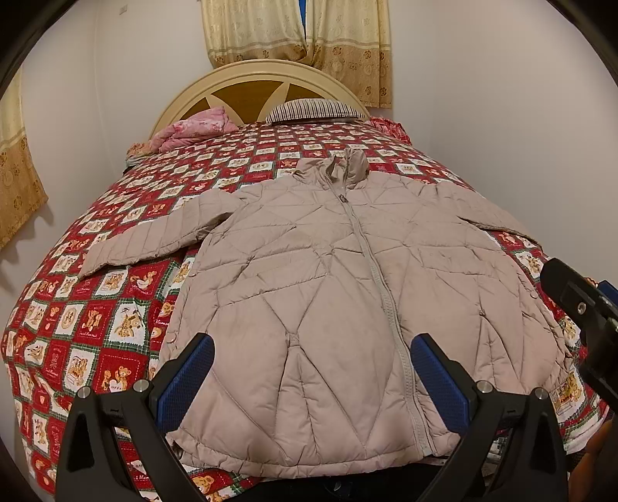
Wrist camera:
(1) What's the depth to the point at <361, 138>? Roughly is fine.
Solution: About 942 mm.
(2) Range to the point at <144, 195>? Roughly is fine.
Solution: About 603 mm.
(3) Looking at this photo, what's the depth of the point at <324, 338>? Roughly is fine.
Solution: About 200 mm.
(4) Kindly provide the distance between the point at <144, 195> and the point at <324, 338>. Roughly is fine.
Solution: About 742 mm.
(5) Give the depth of the point at <342, 407> relative to the camera. Roughly is fine.
Solution: About 156 mm.
(6) Tell me the distance between the camera and the point at <291, 309>. Roughly is fine.
Solution: About 229 mm.
(7) Looking at this photo, what's the depth of the point at <182, 405>? Roughly is fine.
Solution: About 66 mm.
(8) For this image, determine the depth of the point at <361, 318>. Roughly is fine.
Solution: About 211 mm.
